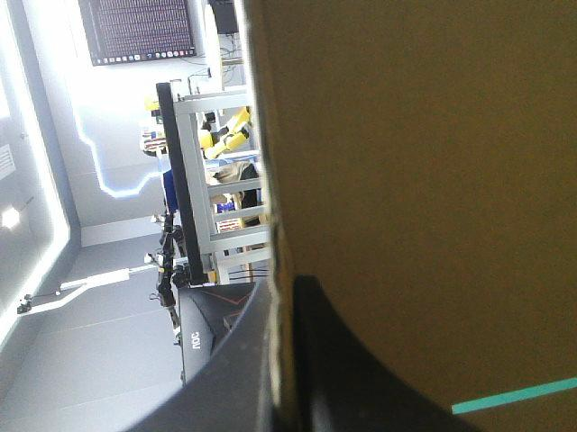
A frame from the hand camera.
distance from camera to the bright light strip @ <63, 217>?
I'd estimate 17.5 feet.

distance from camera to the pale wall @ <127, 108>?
I'd estimate 18.0 feet.

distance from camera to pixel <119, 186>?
I'd estimate 18.4 feet.

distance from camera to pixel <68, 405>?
I'd estimate 11.7 feet.

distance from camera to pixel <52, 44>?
I'd estimate 16.8 feet.

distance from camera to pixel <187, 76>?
I'd estimate 18.5 feet.

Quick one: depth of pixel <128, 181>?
About 18.4 feet.

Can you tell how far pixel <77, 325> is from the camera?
Pixel <77, 325> sits about 14.4 feet away.

